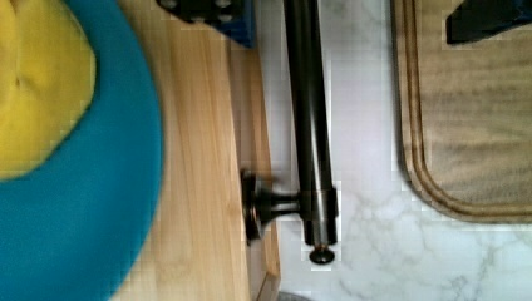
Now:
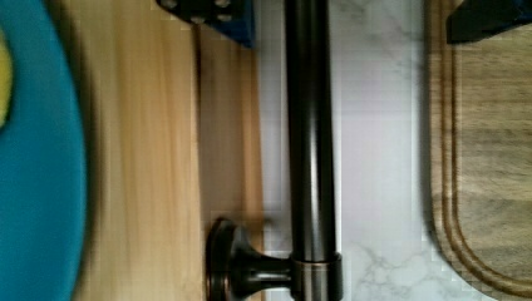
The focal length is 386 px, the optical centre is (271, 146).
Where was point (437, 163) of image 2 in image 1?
[406, 121]
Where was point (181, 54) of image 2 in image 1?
[217, 46]
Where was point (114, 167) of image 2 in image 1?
[175, 127]
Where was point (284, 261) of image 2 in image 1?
[293, 197]
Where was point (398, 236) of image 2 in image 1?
[380, 181]
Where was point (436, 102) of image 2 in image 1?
[403, 73]
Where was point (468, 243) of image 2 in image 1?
[434, 180]
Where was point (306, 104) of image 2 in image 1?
[304, 78]
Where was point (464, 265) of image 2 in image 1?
[432, 196]
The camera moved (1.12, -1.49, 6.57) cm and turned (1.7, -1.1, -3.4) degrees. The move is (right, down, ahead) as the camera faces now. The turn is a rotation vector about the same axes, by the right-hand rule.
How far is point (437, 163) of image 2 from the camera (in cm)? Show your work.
In image 1: (406, 121)
Lens distortion: small
Without the rotation = (406, 121) rotated by (-1.7, 1.1, 3.4) degrees = (415, 141)
Disparity in x = 415 - 437 = -22 px
Pixels from centre = 415 - 271 = 144 px
Depth = (focal length * move right - pixels from centre * move ahead) / disparity = (386 * 1.12 - 144 * 6.57) / (-22) = (432.32 - 946.08) / (-22) = -513.76 / (-22) = 23.4 cm
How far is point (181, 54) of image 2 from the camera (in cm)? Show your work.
In image 1: (217, 46)
Lens distortion: small
Without the rotation = (217, 46) rotated by (-1.7, 1.1, 3.4) degrees = (231, 56)
Disparity in x = 231 - 181 = 50 px
Pixels from centre = 231 - 271 = -40 px
Depth = (focal length * move right - pixels from centre * move ahead) / disparity = (386 * 1.12 - (-40) * 6.57) / 50 = (432.32 - (-262.8)) / 50 = 695.12 / 50 = 13.9 cm
